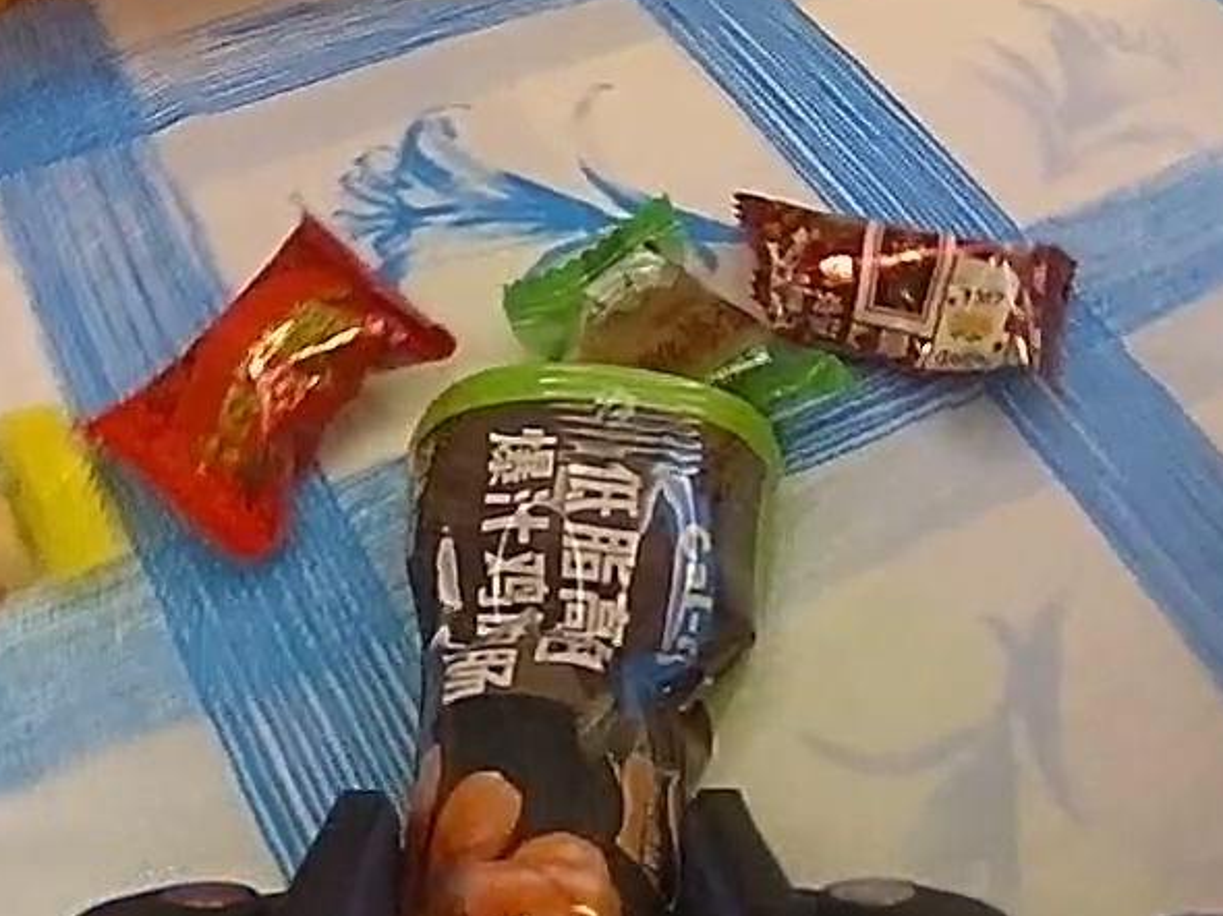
1. Which way would a fan aimed from the green candy near column 639, row 313 at the dark red candy near column 902, row 313 push the air, right or left as seen by the camera? Return JSON.
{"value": "right"}
2. If the dark red candy near column 902, row 313 were mistakenly moved to exactly where the green candy near column 639, row 313 is, would it shift to the left or right? Return JSON.
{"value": "left"}
